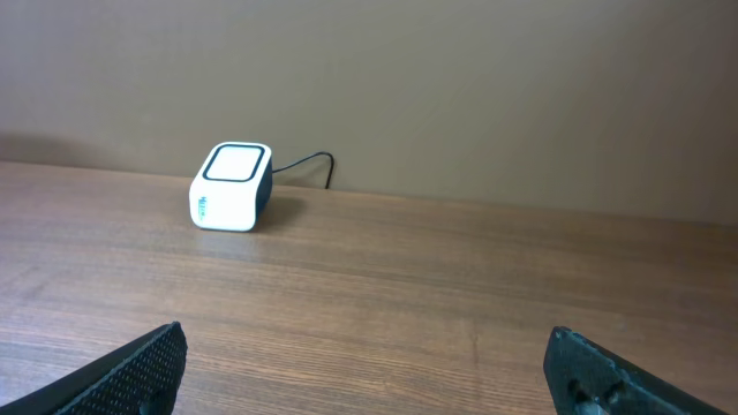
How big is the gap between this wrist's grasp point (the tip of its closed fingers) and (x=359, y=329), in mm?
268

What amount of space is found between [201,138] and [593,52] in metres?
0.613

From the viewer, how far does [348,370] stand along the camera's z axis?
0.307m

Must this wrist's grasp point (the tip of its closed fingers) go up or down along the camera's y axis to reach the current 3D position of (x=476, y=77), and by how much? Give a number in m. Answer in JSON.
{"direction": "up", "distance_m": 0.220}

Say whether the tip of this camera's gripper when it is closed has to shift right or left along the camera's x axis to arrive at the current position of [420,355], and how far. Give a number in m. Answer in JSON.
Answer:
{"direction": "right", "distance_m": 0.048}

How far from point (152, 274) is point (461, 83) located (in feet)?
1.551

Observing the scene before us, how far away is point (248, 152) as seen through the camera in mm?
537

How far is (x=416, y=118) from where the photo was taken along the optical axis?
0.575 m

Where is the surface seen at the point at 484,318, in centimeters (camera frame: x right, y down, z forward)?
(11.8, 11.1, 36.9)

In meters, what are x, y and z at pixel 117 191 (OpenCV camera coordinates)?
(-0.398, -0.023, 0.594)

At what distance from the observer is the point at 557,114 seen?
0.546 metres

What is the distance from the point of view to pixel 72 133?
0.666 m

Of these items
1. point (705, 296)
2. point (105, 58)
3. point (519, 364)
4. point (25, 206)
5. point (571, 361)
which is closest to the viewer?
point (571, 361)

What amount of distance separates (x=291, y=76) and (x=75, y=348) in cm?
43.1

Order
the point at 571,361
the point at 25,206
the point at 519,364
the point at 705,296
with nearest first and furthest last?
the point at 571,361
the point at 519,364
the point at 705,296
the point at 25,206

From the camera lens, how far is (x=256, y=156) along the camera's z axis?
53.1 centimetres

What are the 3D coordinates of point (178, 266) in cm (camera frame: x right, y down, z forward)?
(-21.4, 6.9, 42.4)

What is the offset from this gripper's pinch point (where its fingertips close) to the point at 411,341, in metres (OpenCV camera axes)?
(0.041, 0.088, 0.243)

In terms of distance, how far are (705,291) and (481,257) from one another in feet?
0.818

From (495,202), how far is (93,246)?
573 millimetres

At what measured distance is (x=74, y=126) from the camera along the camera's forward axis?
0.659 meters

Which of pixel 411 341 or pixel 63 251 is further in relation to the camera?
pixel 63 251

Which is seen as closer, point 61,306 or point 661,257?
point 61,306

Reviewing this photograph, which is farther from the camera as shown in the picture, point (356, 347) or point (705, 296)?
point (705, 296)

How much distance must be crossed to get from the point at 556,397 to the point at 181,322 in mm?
343

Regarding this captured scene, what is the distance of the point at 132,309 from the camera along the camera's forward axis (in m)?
0.360

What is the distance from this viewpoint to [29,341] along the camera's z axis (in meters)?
0.319
